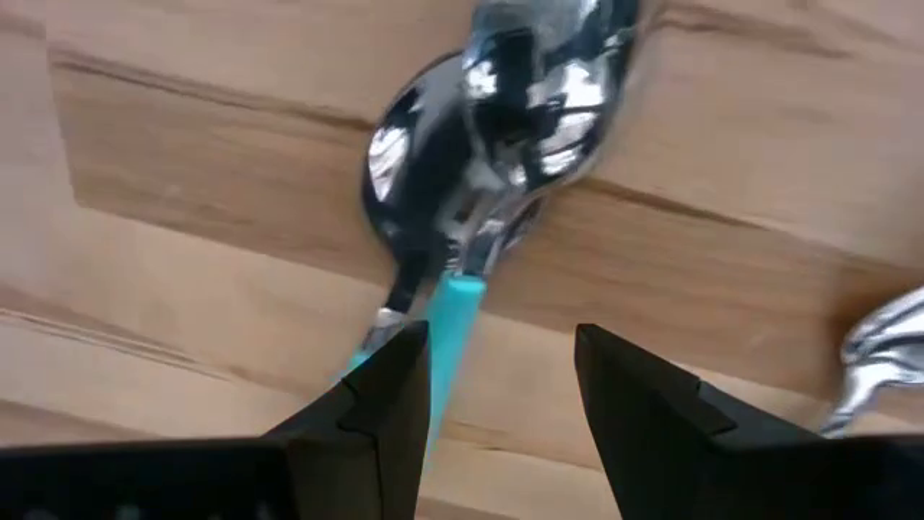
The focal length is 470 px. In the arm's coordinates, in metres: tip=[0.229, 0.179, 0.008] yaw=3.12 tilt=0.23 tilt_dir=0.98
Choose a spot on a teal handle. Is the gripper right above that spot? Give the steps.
Teal handle: pixel (454, 304)
Spot straight below the gripper: (519, 295)
Gap right in the image ≈ -0.016 m
Gap up in the image ≈ 0.001 m
Image right, in the arm's axes = (cos(yaw), sin(yaw)) = (cos(3.12), sin(3.12)) = (-1.000, 0.022)
Image up, in the arm's axes = (-sin(yaw), cos(yaw)) = (-0.022, -1.000)
Move = gap right * image right + gap up * image up = -0.016 * (-1.000, 0.022) + 0.001 * (-0.022, -1.000) = (0.016, -0.001) m
Target = tip + move = (0.229, 0.179) + (0.016, -0.001) = (0.245, 0.178) m
Distance to move = sqrt(0.016^2 + (-0.001)^2) = 0.016 m
Lined up (within 0.02 m)? 0.016 < 0.02, so yes
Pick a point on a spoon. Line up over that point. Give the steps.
Spoon: pixel (884, 344)
Spot straight below the gripper: (519, 295)
Gap right in the image ≈ 0.093 m
Gap up in the image ≈ -0.007 m
Image right, in the arm's axes = (cos(yaw), sin(yaw)) = (cos(3.12), sin(3.12)) = (-1.000, 0.022)
Image up, in the arm's axes = (-sin(yaw), cos(yaw)) = (-0.022, -1.000)
Move = gap right * image right + gap up * image up = 0.093 * (-1.000, 0.022) + (-0.007) * (-0.022, -1.000) = (-0.093, 0.009) m
Target = tip + move = (0.229, 0.179) + (-0.093, 0.009) = (0.136, 0.188) m
Distance to move = sqrt((-0.093)^2 + 0.009^2) = 0.093 m
Lined up to begin with (within 0.02 m)? 0.093 >= 0.02, so no
